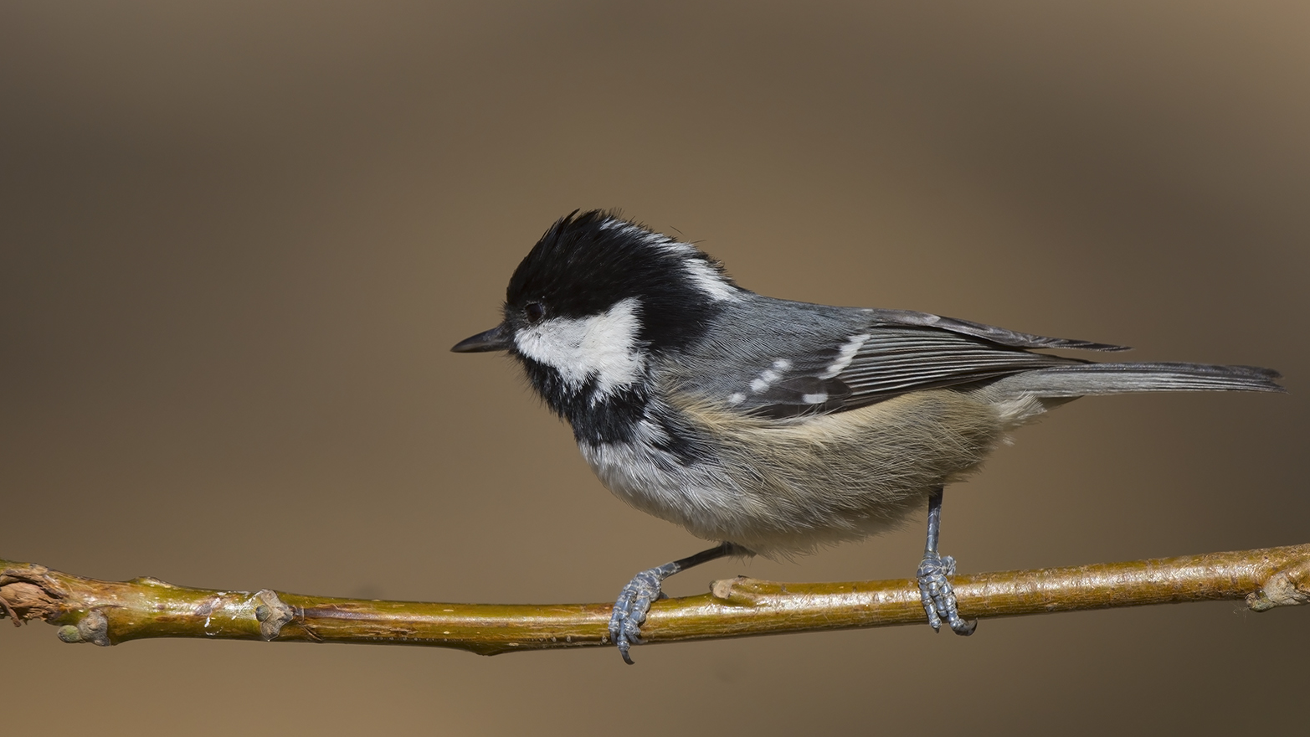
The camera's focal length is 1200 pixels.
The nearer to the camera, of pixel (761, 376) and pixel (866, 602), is pixel (866, 602).
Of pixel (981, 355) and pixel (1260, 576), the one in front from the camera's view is pixel (1260, 576).
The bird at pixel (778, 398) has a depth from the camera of 6.1 inches.
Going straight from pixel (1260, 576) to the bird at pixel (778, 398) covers 2.3 inches.
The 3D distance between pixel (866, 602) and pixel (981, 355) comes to 1.8 inches.
